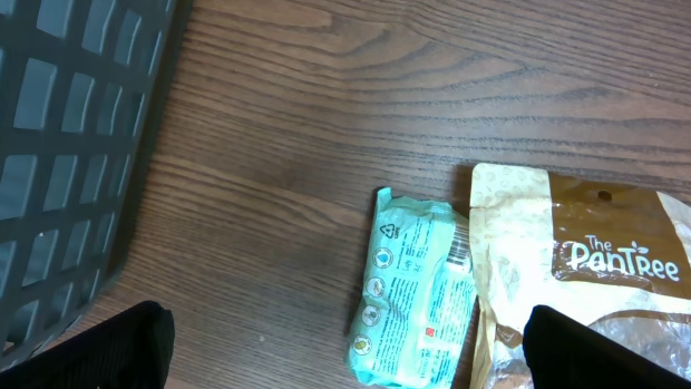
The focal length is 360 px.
**Depth-wise, point column 274, row 153 or point column 587, row 271: which comes first?**
Point column 587, row 271.

**Could you estimate how far point column 8, row 334 is from the camera (centimetres)?**
17.0cm.

**Determine whether point column 89, row 322 is positioned farther from the camera than point column 28, row 94. (Y/N)**
Y.

**Point column 298, row 55 is how far from the camera (centimetres)?**
24.4cm.

**How far is point column 570, row 120 from me, looking through this camera (centimetres)?**
23.7cm.

**What distance separates point column 89, row 322 from point column 8, row 334 (centimetres)?**
11.0cm.

